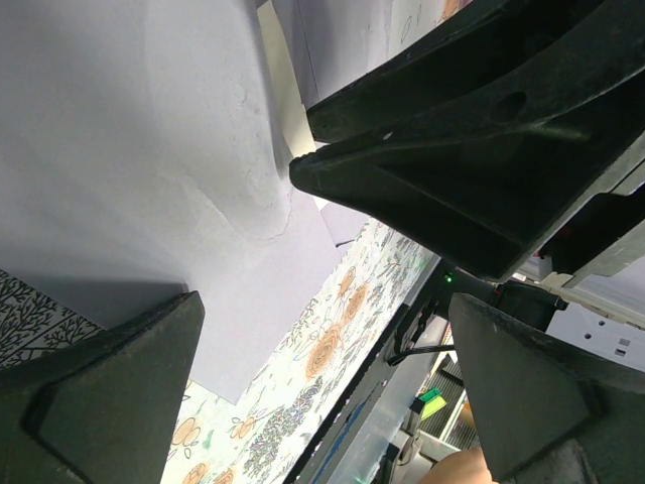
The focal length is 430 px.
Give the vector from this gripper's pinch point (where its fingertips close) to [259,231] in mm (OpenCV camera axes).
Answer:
(-24, -24, 21)

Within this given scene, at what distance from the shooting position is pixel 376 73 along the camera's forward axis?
0.143 metres

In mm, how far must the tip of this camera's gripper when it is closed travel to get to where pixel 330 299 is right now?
120

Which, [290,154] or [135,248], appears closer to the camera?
[135,248]

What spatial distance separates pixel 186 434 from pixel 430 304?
40.1cm

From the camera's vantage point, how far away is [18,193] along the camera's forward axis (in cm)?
9.0

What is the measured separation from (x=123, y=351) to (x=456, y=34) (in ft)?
0.396

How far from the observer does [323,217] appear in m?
0.212

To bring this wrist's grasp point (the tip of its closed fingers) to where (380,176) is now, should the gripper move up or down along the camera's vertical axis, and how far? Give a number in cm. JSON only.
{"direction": "up", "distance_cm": 4.0}

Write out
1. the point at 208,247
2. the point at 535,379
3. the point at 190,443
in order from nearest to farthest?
the point at 535,379 → the point at 208,247 → the point at 190,443

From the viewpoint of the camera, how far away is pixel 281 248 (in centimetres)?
19.1

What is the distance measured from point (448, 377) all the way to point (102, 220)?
4.245m

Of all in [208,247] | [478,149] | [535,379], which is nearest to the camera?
[535,379]

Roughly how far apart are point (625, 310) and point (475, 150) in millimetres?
774

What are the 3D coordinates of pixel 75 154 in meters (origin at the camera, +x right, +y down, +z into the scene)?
(-0.055, -0.019, 0.097)

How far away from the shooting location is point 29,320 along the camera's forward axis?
4.08 inches

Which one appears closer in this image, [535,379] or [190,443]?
[535,379]

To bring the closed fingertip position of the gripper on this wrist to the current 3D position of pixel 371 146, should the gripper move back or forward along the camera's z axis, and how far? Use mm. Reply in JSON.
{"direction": "back", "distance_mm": 24}

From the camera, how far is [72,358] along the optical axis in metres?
0.087

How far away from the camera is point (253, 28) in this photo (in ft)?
0.411

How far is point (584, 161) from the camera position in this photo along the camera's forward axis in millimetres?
99

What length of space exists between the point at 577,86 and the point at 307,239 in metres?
0.141

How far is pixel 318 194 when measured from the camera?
0.493 feet

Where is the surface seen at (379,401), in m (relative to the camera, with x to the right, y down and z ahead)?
(0.074, 0.207, 0.557)

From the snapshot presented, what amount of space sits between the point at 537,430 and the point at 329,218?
0.147 m

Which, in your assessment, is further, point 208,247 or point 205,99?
point 208,247

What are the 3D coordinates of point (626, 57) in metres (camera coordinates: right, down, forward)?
(0.053, -0.032, 0.074)
